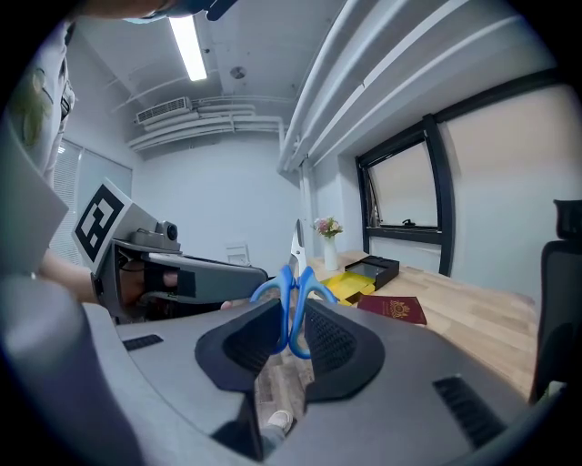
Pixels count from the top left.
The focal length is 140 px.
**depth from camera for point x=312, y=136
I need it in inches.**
51 in.

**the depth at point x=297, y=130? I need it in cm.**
119 cm.

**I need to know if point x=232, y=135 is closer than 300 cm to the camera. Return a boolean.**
True

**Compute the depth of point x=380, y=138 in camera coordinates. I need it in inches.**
40 in.

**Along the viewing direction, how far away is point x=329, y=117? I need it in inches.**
39 in.

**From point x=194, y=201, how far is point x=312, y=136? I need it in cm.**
211 cm.

